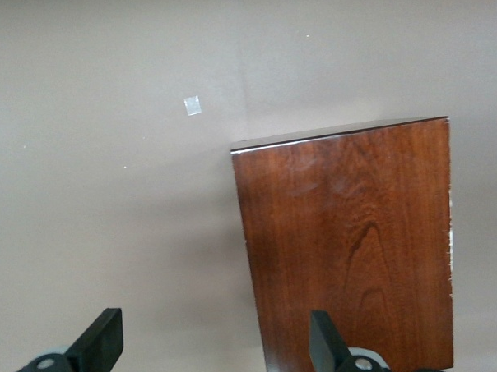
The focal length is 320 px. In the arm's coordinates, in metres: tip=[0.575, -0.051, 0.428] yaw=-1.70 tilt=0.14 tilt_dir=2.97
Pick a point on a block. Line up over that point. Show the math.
Block: pixel (345, 209)
Going straight down, the gripper lands at: (232, 177)
Gap right in the picture: about 0.140 m
Gap up in the picture: about -0.007 m
Picture right, in the arm's axes = (cos(yaw), sin(yaw)) = (cos(-1.70), sin(-1.70)) = (-0.129, -0.992)
Picture up, in the arm's axes = (-sin(yaw), cos(yaw)) = (0.992, -0.129)
Move = gap right * picture right + gap up * picture up = 0.140 * (-0.129, -0.992) + (-0.007) * (0.992, -0.129) = (-0.025, -0.138) m
Target = tip + move = (0.575, -0.051) + (-0.025, -0.138) = (0.550, -0.189) m
Distance to move = sqrt((-0.025)^2 + (-0.138)^2) = 0.140 m
Lined up before moving (within 0.02 m)? 0.140 >= 0.02, so no
